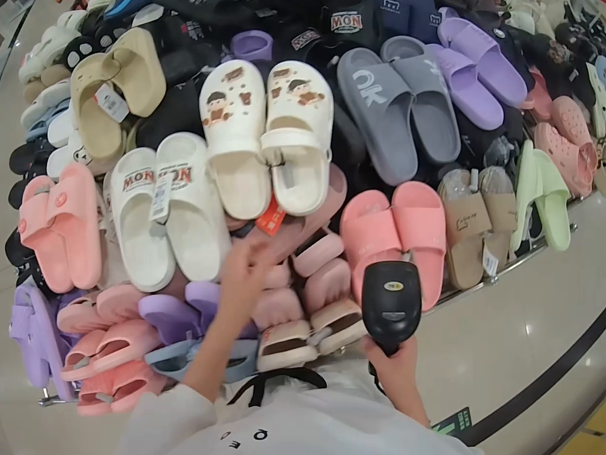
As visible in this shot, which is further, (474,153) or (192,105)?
(474,153)

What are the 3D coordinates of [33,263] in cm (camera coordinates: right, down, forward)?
(-59.1, 8.0, 48.3)

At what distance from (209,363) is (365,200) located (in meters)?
0.396

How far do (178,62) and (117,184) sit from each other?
0.854 ft

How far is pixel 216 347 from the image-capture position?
13.62 inches

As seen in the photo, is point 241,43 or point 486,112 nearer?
point 486,112

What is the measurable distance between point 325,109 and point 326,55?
23.3cm

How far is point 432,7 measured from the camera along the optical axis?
0.561 m

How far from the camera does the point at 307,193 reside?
493mm

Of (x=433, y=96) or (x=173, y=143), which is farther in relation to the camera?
(x=433, y=96)

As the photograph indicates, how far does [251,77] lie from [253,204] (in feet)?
0.692

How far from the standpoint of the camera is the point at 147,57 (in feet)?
1.478

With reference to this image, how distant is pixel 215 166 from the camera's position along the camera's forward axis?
483 millimetres

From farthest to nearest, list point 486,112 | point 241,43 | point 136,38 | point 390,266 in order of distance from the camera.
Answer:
point 241,43, point 486,112, point 136,38, point 390,266

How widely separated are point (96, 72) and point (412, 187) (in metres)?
0.650

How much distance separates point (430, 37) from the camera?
1.877 feet

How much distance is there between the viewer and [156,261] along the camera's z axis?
48.8cm

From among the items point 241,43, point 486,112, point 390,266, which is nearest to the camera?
point 390,266

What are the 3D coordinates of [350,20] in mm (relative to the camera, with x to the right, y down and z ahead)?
(111, -421, 523)

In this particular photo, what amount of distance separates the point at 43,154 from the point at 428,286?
0.937 meters

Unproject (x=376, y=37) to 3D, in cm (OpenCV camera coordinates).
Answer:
(16.7, -39.4, 54.7)

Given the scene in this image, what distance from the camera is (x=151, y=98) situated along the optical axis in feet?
1.498

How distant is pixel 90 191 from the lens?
1.529 feet
